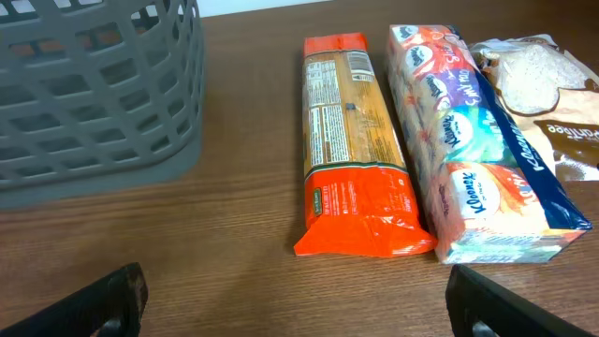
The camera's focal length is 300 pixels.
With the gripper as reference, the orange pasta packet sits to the right.
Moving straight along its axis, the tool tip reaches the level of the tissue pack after 5 inches.
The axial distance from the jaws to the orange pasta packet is 7 inches.
